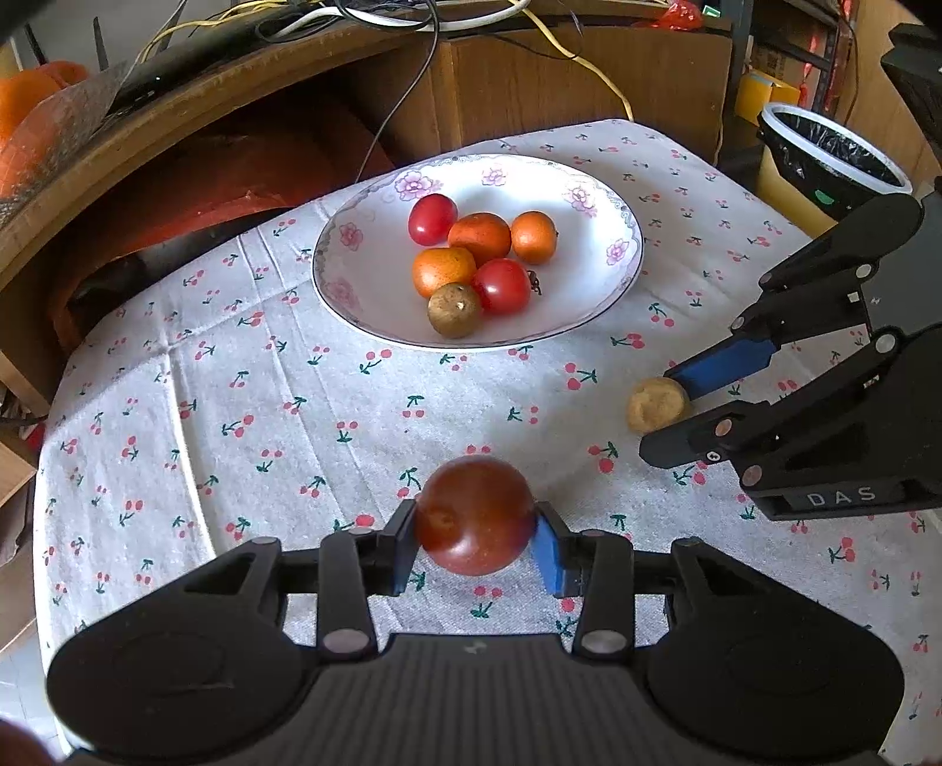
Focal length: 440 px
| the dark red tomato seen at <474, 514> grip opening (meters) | 0.039 |
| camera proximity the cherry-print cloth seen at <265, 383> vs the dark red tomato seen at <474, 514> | dark red tomato |
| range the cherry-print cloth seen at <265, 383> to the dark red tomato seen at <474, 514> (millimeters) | 147 |
